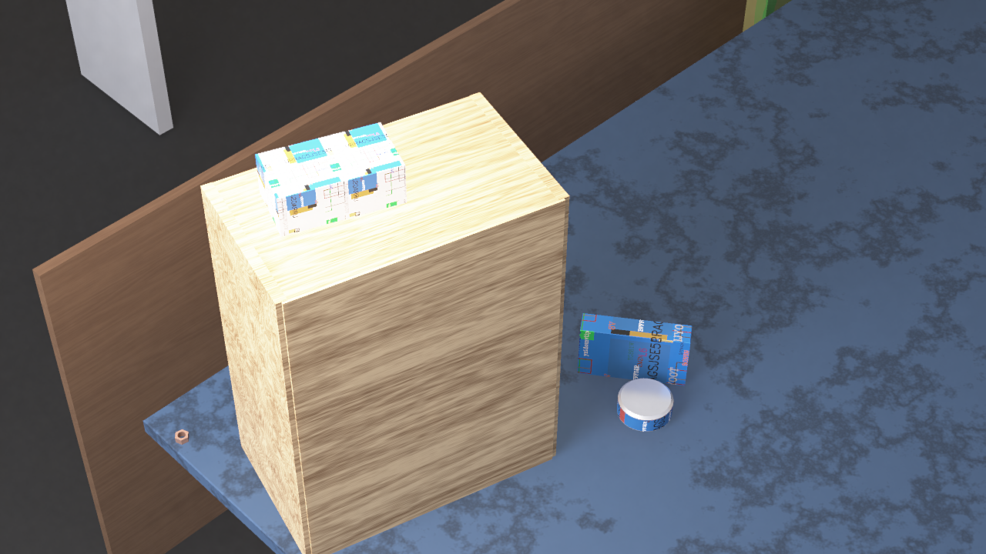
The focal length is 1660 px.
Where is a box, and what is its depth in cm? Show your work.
Pixel: (331, 178)
Edges: (262, 196), (402, 160)
Apparent size = sqrt((402 - 262)**2 + (196 - 160)**2) = 145 px
Real size ~ 18.0 cm
Depth = focal length * real size / apparent size = 1660 * 18.0 / 145 = 206.1 cm
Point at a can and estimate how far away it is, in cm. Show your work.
Pixel: (645, 405)
Edges: (617, 404), (672, 404)
Apparent size = 672 - 617 = 55 px
Real size ~ 8.4 cm
Depth = focal length * real size / apparent size = 1660 * 8.4 / 55 = 253.5 cm
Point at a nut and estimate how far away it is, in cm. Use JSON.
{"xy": [182, 434], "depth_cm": 251.4}
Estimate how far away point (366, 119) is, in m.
2.90
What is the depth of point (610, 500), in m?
2.44
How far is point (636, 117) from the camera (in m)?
3.06
